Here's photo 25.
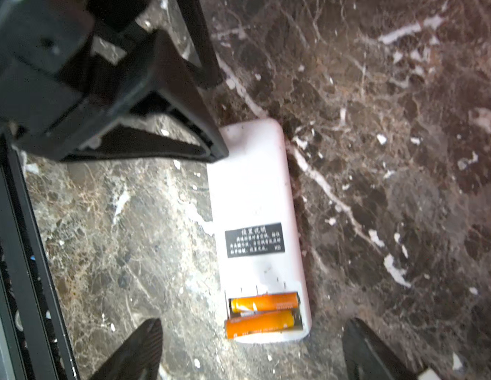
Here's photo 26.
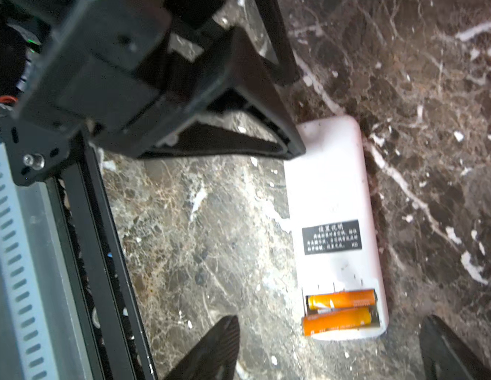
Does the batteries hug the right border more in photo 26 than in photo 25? yes
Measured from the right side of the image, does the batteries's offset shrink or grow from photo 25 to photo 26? shrink
